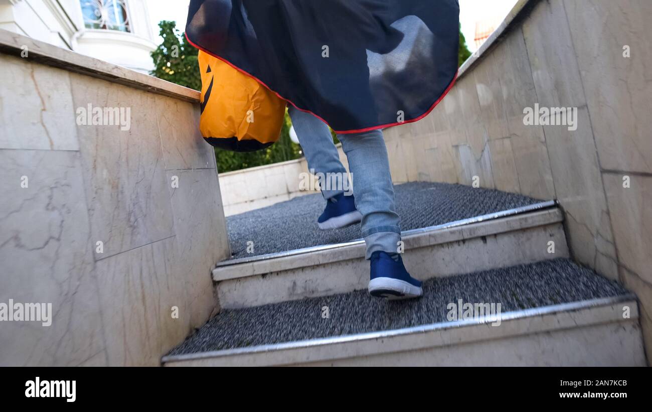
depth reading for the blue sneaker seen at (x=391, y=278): 0.89 m
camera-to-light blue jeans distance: 0.95 m
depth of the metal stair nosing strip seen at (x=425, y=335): 0.83 m
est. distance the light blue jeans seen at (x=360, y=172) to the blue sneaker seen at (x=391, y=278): 0.21 m
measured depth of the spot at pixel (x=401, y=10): 0.94 m
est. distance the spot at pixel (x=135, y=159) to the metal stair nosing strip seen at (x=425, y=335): 0.61 m
